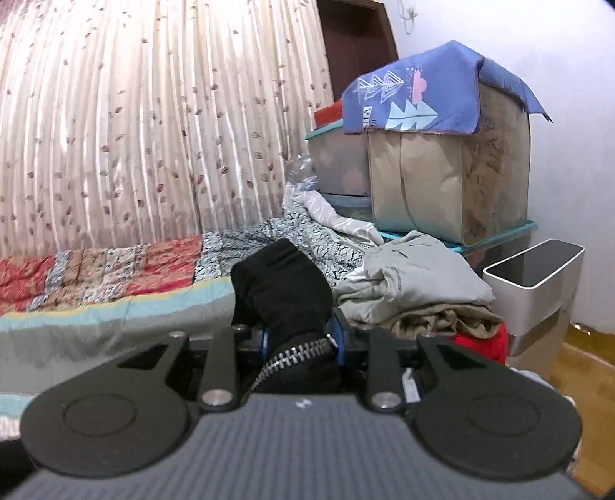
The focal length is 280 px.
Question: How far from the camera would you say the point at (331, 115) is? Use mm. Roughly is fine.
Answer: around 1143 mm

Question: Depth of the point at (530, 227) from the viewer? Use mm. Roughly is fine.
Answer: around 669 mm

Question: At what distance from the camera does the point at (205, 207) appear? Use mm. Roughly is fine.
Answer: around 1339 mm

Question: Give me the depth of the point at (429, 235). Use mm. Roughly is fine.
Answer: around 574 mm

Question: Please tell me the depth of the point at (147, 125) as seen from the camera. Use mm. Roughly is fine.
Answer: around 1141 mm

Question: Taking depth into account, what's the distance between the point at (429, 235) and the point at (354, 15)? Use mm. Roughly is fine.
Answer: around 1752 mm

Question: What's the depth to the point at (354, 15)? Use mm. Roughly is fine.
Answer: around 1437 mm

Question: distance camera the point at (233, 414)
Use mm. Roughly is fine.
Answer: around 51 mm

